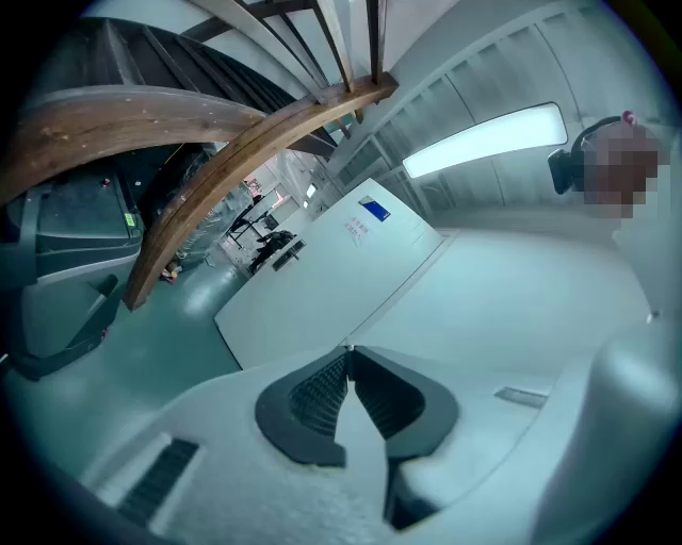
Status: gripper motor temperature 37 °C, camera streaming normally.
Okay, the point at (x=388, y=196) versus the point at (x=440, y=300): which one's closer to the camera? Going with the point at (x=440, y=300).
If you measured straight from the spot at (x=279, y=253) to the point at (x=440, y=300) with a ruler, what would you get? Around 4.0 feet, point to point.
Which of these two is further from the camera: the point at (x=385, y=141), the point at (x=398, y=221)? The point at (x=385, y=141) is further.
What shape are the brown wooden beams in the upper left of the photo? Curved, like arches
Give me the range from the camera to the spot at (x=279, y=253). About 4.2 feet.
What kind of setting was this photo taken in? It was taken indoors, in a room that looks like a workshop or industrial space.
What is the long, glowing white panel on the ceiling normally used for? It is normally used to light up the room.
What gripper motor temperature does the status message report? The status message reports a gripper motor temperature of 37 °C.
